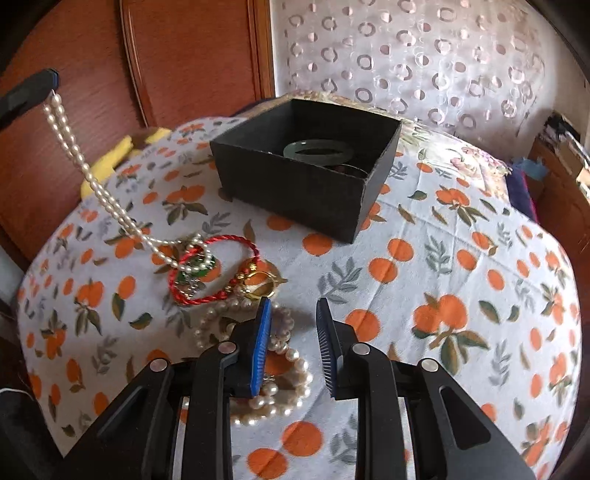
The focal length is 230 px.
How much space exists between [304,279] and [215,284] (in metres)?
0.060

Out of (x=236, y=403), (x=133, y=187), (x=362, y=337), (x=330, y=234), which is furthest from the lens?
(x=133, y=187)

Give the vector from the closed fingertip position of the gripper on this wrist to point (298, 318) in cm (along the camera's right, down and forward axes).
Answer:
(0.2, 0.4, 0.0)

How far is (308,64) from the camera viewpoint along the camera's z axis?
156.5 centimetres

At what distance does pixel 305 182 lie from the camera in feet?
0.451

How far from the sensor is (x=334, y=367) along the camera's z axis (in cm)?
7.2

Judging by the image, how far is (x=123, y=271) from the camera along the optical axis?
155 mm

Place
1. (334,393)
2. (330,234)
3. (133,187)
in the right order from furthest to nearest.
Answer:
1. (133,187)
2. (330,234)
3. (334,393)

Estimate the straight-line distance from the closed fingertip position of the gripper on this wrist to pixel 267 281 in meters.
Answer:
0.029

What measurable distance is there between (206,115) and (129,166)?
0.801 meters

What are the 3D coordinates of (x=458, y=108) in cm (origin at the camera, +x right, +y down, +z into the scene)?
(132.1, -112.5, 119.1)

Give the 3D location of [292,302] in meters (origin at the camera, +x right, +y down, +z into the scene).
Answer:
(-0.001, 0.032, 0.136)

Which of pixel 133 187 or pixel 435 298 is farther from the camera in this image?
pixel 133 187

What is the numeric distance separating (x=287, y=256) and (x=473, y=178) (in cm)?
94.2

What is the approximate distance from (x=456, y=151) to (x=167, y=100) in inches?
50.77

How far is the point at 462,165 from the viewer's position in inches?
28.54

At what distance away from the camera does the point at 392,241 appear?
160 mm

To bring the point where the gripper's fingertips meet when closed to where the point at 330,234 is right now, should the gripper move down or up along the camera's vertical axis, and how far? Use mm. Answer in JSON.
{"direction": "up", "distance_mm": 47}

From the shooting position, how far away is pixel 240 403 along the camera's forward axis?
9.8cm

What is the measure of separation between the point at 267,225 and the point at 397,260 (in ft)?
0.332

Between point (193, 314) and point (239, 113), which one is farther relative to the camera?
point (239, 113)

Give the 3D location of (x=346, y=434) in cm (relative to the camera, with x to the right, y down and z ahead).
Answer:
(2.8, 9.6, 8.6)

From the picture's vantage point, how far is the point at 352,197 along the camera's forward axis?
125 millimetres

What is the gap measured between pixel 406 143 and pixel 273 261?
37.23 inches

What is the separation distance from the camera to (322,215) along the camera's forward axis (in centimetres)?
15.1

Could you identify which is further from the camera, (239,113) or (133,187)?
(239,113)

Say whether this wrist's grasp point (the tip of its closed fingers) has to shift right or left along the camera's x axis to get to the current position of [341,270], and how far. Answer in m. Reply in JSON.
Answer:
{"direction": "right", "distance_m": 0.031}
